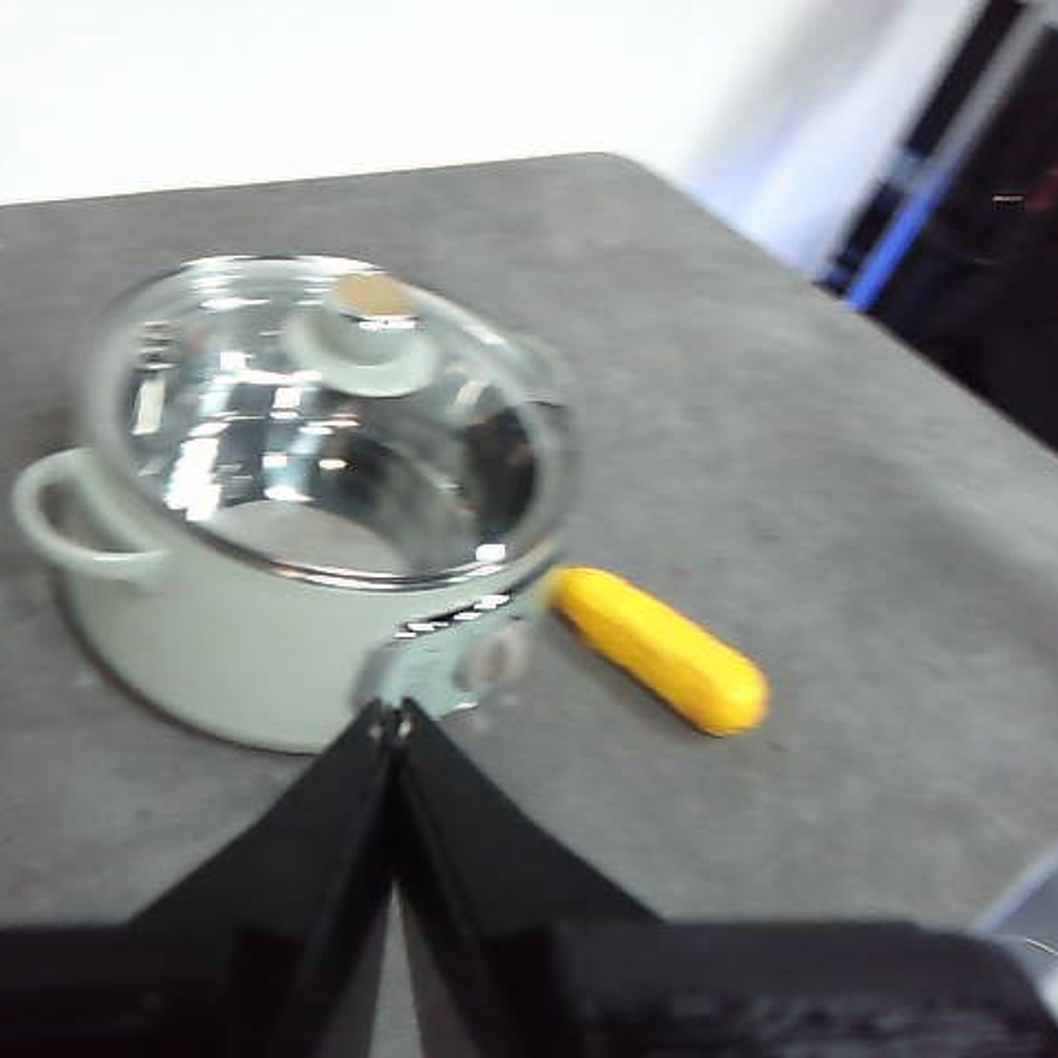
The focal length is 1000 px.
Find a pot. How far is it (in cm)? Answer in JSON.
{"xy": [267, 629], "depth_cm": 40.6}
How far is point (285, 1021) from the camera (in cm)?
7.0
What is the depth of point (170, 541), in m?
0.397
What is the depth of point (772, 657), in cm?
61.6
